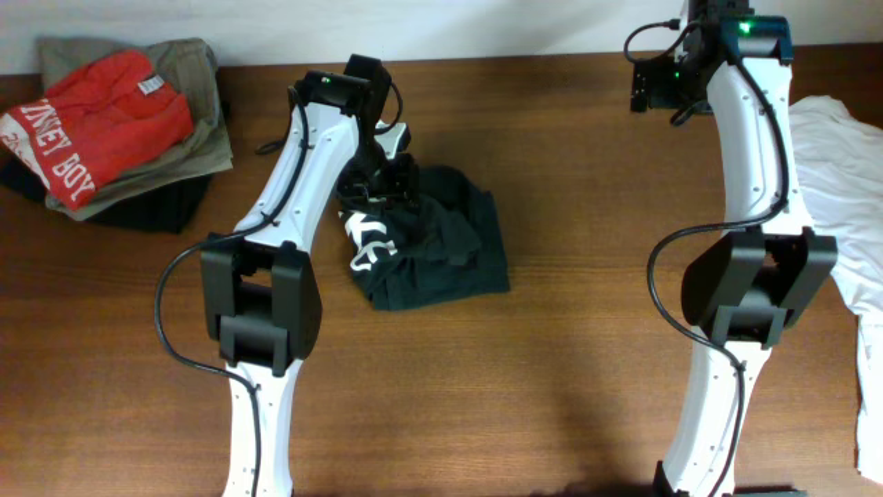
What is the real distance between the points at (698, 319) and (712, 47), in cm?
26.9
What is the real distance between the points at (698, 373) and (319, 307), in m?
0.389
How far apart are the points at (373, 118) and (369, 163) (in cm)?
7.9
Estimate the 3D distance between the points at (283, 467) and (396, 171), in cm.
37.9
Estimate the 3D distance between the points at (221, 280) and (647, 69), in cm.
59.3
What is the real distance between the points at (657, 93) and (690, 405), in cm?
38.6
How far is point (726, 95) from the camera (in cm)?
60.8
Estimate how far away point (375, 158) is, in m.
0.769
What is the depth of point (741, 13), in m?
0.668
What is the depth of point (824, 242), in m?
0.537
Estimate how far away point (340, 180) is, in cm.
83.9
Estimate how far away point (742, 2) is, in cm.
66.7
